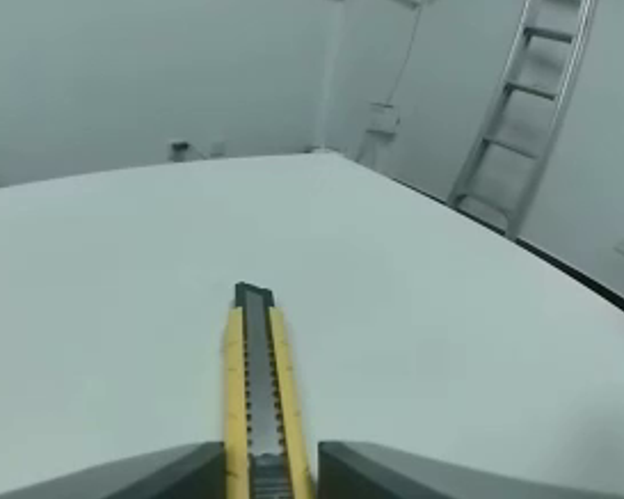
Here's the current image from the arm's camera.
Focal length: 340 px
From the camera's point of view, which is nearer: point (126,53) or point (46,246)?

Point (46,246), it seems.

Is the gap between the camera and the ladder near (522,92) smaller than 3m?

yes

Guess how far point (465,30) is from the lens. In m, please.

Its depth is about 2.113m.

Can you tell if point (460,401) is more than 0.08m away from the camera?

yes

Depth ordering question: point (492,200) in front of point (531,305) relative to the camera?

no

